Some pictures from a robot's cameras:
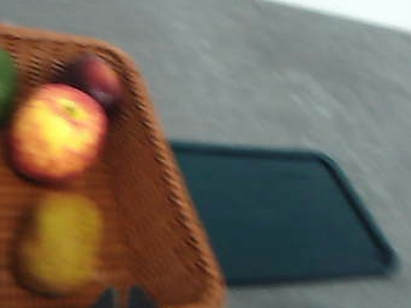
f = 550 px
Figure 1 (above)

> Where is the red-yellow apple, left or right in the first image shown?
left
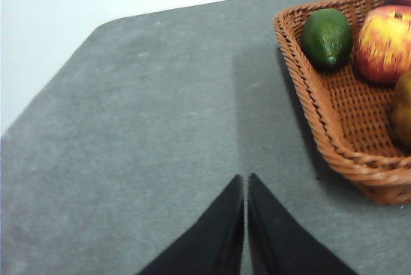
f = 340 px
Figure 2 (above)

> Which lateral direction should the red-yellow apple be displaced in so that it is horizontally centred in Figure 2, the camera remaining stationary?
left
